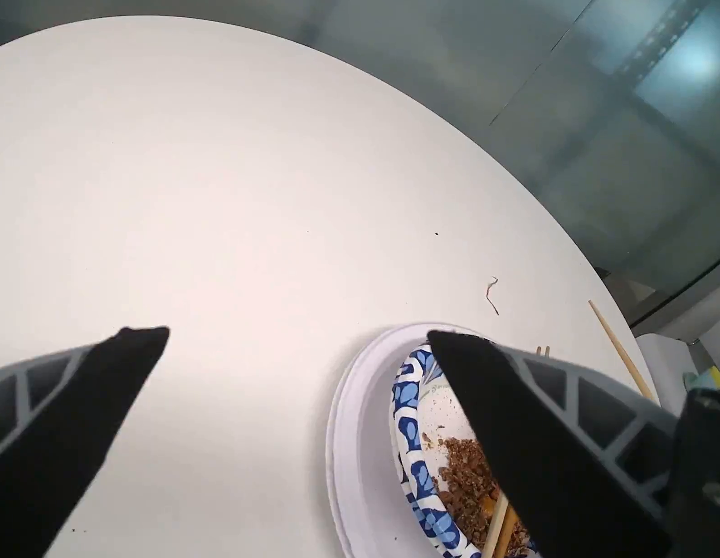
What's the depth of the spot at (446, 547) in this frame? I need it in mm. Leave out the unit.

251

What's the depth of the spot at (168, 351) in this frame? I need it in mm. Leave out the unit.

287

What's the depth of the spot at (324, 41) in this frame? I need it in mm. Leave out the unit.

824

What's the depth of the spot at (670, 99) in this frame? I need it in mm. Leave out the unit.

1010

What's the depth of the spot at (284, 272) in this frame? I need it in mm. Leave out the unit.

383

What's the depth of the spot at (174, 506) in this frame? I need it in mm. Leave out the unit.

238

